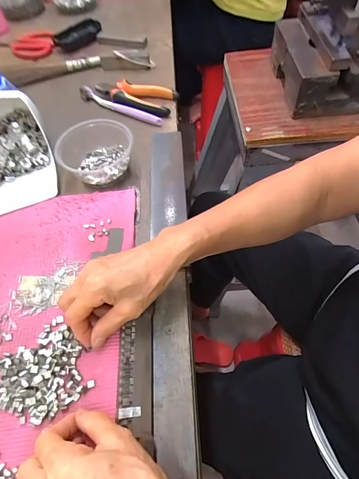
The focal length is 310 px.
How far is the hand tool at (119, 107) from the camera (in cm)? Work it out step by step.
Edge pixels: (79, 90), (161, 125)
True span across the view ≈ 15.8 cm
Span in pixels = √((161 - 79)² + (125 - 90)²) = 89 px
Distance = focal length × true span / span in pixels = 310 × 15.8 / 89 = 55.0 cm
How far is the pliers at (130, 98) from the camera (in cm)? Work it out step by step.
Edge pixels: (95, 86), (170, 111)
True span across the view ≈ 14.1 cm
Span in pixels = √((170 - 95)² + (111 - 86)²) = 79 px
Distance = focal length × true span / span in pixels = 310 × 14.1 / 79 = 55.3 cm
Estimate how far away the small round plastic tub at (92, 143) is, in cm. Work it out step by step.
Edge pixels: (53, 152), (131, 152)
True span across the view ≈ 11.4 cm
Span in pixels = 131 - 53 = 78 px
Distance = focal length × true span / span in pixels = 310 × 11.4 / 78 = 45.3 cm
